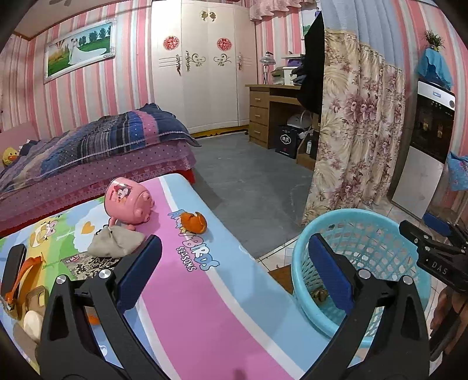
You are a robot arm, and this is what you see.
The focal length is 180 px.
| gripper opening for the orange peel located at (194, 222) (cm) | 4.1 |
